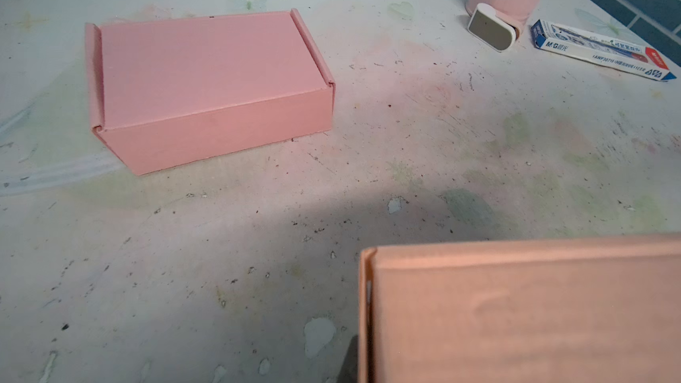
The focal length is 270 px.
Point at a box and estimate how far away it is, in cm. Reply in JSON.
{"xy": [201, 87], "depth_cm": 18.7}
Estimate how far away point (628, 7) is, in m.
0.505
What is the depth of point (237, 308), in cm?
16.3
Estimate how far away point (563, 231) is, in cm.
23.0
